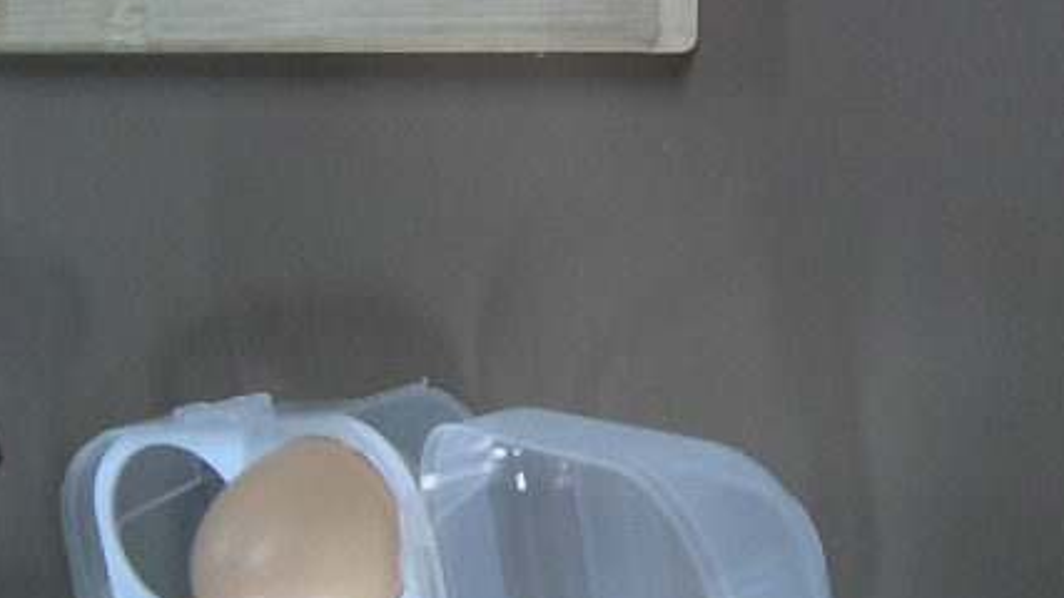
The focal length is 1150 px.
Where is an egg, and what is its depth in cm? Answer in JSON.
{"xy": [295, 546], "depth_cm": 23.5}
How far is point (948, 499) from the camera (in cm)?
23.2
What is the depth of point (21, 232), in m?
0.329
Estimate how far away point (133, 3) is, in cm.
27.9
